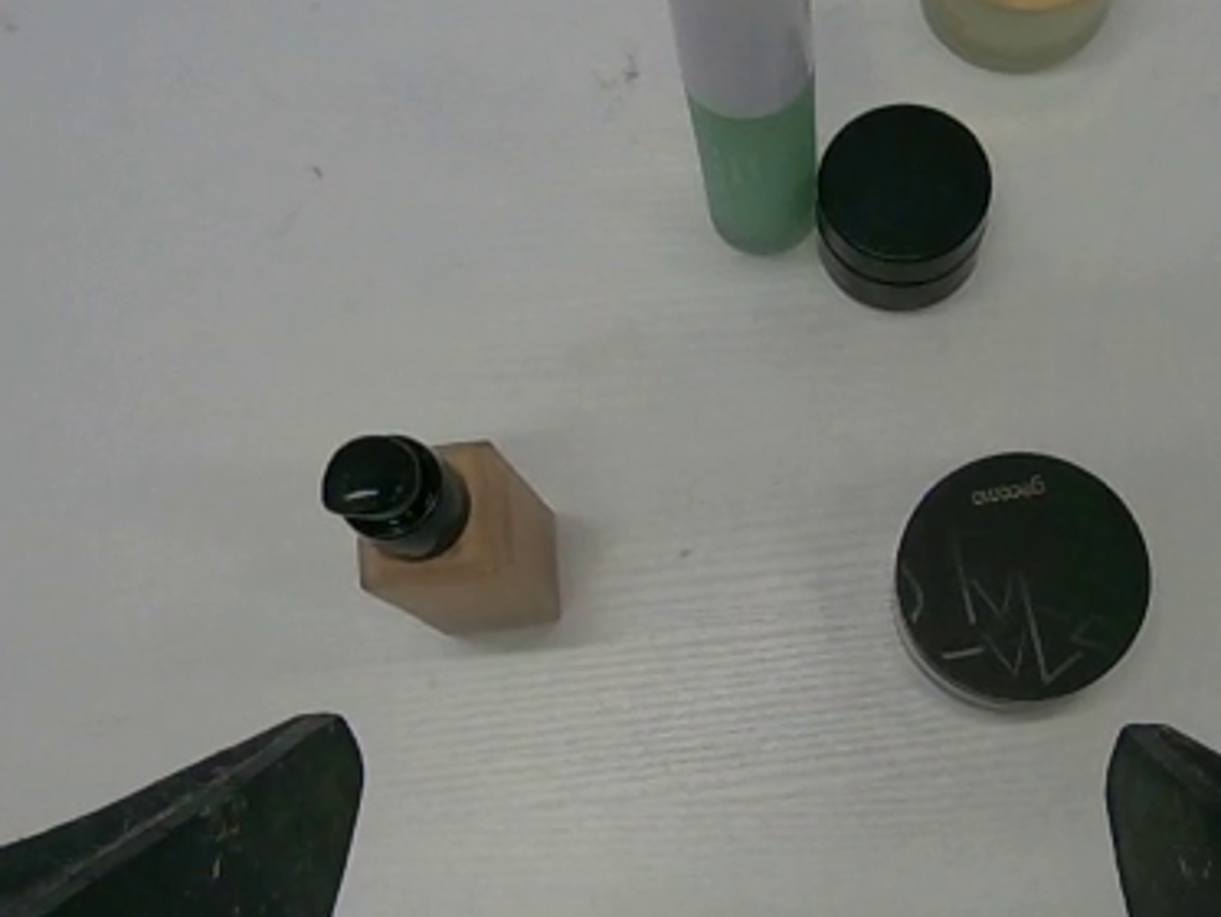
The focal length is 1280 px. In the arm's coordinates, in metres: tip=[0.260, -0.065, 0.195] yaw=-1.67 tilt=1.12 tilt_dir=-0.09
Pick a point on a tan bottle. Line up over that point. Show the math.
Tan bottle: pixel (459, 542)
Spot straight below the gripper: (776, 831)
Gap right in the image: about -0.066 m
Gap up in the image: about 0.057 m
Image right, in the arm's axes = (cos(yaw), sin(yaw)) = (cos(-1.67), sin(-1.67)) = (-0.099, -0.995)
Image up, in the arm's axes = (-sin(yaw), cos(yaw)) = (0.995, -0.099)
Move = gap right * image right + gap up * image up = -0.066 * (-0.099, -0.995) + 0.057 * (0.995, -0.099) = (0.063, 0.060) m
New position = tip + move = (0.260, -0.065) + (0.063, 0.060) = (0.323, -0.005) m
Distance to move = sqrt(0.063^2 + 0.060^2) = 0.087 m
Lined up to begin with (within 0.02 m)? 0.087 >= 0.02, so no
